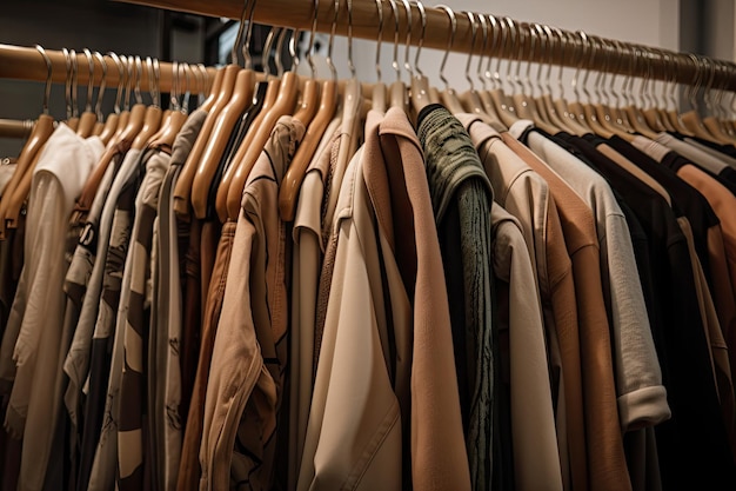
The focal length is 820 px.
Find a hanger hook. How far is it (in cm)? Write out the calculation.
Location: (472, 46)
Edges: (470, 90), (472, 12)
Apparent span = √((472 − 470)² + (90 − 12)²) = 78 px
True span ≈ 12.8 cm
Depth = focal length × true span ÷ apparent span = 820 × 12.8 ÷ 78 = 134.6 cm
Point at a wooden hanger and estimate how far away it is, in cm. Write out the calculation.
Location: (258, 138)
Edges: (222, 220), (274, 32)
Apparent span = √((274 − 222)² + (220 − 32)²) = 195 px
True span ≈ 27.7 cm
Depth = focal length × true span ÷ apparent span = 820 × 27.7 ÷ 195 = 116.5 cm
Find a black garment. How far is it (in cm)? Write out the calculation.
Location: (680, 199)
Edges: (619, 137), (713, 287)
Apparent span = √((713 − 619)² + (287 − 137)²) = 177 px
True span ≈ 26.8 cm
Depth = focal length × true span ÷ apparent span = 820 × 26.8 ÷ 177 = 124.2 cm
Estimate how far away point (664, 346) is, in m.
1.139
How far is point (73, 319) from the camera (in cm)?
123.7
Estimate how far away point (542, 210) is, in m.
1.096
